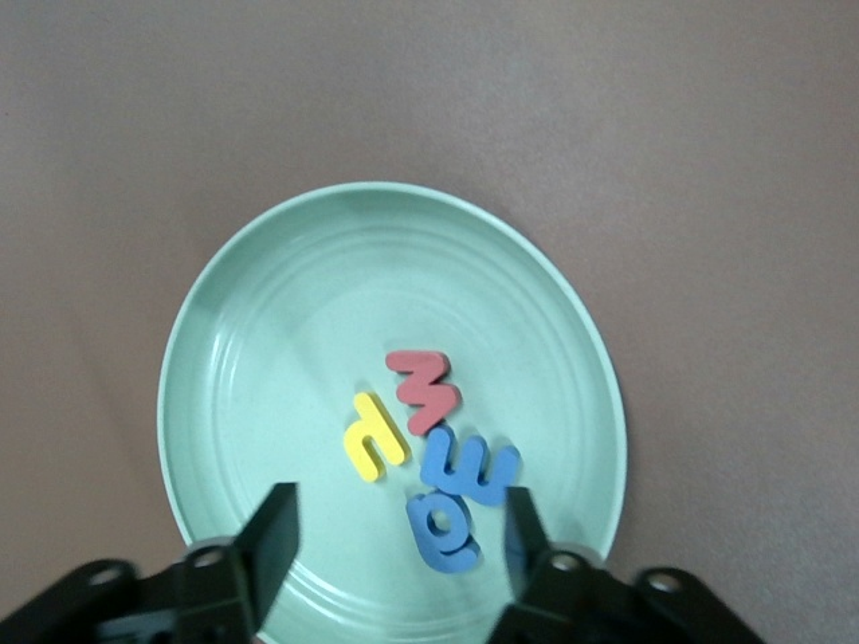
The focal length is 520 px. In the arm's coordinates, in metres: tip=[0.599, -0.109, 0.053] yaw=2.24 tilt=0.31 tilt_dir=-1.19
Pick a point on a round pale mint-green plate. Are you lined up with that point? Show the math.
Round pale mint-green plate: pixel (257, 337)
Where the gripper would land: (444, 479)
Offset right in the picture ≈ -0.087 m
Offset up in the picture ≈ 0.060 m
Picture right, in the arm's axes = (cos(yaw), sin(yaw)) = (cos(2.24), sin(2.24)) = (-0.620, 0.784)
Picture up, in the arm's axes = (-sin(yaw), cos(yaw)) = (-0.784, -0.620)
Move = offset right × picture right + offset up × picture up = -0.087 × (-0.620, 0.784) + 0.060 × (-0.784, -0.620) = (0.007, -0.105) m
New position = tip + move = (0.599, -0.109) + (0.007, -0.105) = (0.606, -0.214) m
Distance to move = √(0.007² + (-0.105)²) = 0.105 m
Lined up (within 0.02 m)? 0.105 ≥ 0.02, so no
